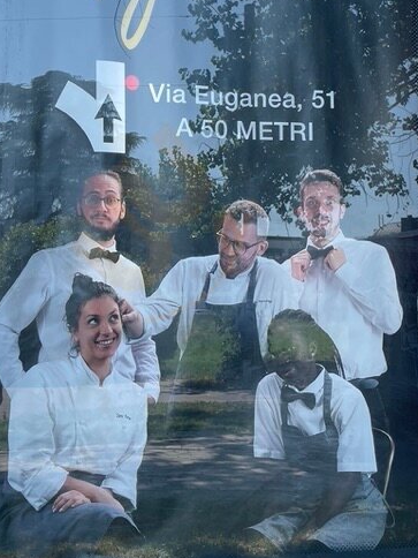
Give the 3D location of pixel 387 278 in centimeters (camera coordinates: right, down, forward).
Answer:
(50, 0, 272)

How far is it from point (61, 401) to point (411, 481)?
1.00 metres

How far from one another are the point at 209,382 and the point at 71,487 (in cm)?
44

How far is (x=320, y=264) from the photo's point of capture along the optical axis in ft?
8.77

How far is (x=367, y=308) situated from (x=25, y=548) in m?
1.10

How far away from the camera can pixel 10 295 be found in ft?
7.87

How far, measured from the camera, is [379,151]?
273 cm

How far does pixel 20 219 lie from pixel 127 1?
2.16 ft

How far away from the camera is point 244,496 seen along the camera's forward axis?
2.61m

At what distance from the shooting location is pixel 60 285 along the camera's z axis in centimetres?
245

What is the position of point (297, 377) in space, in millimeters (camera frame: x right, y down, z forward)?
(239, 264, 2646)

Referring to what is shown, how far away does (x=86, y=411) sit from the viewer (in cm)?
248

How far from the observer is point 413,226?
9.02ft

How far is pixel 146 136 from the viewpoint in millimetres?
2535

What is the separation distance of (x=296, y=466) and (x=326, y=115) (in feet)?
3.16

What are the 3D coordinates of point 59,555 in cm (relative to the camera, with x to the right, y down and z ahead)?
(-37, 68, 246)

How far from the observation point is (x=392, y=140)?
275cm

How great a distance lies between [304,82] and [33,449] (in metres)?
1.22
